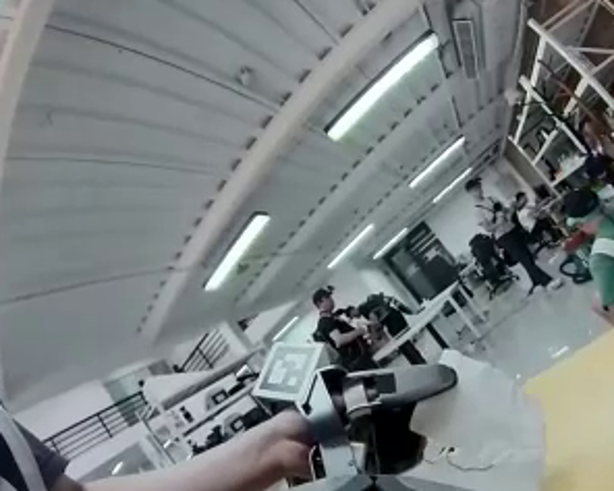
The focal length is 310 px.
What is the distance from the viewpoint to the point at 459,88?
372.7 centimetres

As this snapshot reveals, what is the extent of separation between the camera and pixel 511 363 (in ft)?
7.237

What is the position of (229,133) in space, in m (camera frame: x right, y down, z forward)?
(-0.617, -0.880, 2.522)

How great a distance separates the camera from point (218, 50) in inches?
74.29

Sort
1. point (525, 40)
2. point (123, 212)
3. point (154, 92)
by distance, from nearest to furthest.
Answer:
point (154, 92), point (123, 212), point (525, 40)

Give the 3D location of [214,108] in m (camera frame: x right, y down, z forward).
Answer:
(-0.663, -0.971, 2.247)

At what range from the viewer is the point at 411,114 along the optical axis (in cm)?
371.6

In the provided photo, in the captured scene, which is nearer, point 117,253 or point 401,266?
point 117,253

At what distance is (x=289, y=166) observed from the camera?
332.2 centimetres

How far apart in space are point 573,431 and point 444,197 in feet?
15.768

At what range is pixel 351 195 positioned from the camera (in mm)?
4535

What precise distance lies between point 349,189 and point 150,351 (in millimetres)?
3424

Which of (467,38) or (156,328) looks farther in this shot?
(156,328)

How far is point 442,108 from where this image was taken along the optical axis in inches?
155.79

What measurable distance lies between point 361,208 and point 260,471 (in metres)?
4.492

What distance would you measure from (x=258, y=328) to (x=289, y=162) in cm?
263.9

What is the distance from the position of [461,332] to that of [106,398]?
7771 mm

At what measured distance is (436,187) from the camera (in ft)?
15.219

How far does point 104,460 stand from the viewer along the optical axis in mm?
5656

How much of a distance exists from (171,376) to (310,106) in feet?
19.539

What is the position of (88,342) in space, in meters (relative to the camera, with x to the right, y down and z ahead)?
(-2.539, 0.978, 3.252)

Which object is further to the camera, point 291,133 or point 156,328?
point 156,328

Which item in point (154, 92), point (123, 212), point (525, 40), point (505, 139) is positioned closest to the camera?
point (154, 92)
